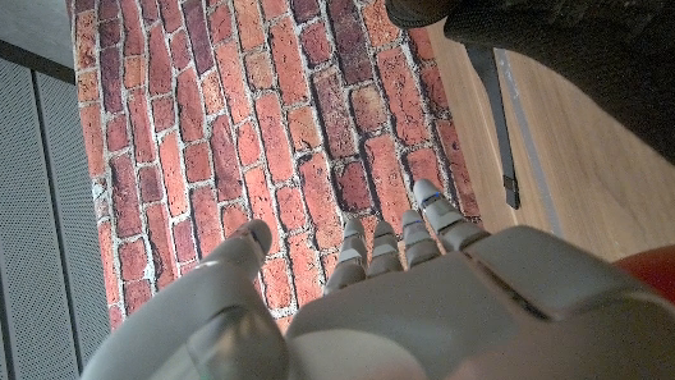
Report the depth value at pixel (389, 188). I need it in inches. Return JSON.
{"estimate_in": 21.3}
What's the range from the camera to pixel (287, 211) in inches? Return JSON.
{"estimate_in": 23.1}
Estimate the distance between the camera and pixel (7, 60). I need it in inches. Return JSON.
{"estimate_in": 48.0}
Range to pixel (51, 270) in inches? Return JSON.
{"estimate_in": 45.0}
